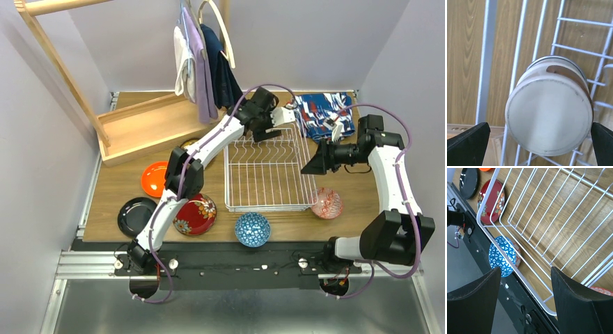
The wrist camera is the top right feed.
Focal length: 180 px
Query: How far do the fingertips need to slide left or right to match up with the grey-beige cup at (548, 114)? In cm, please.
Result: Right 0.7 centimeters.
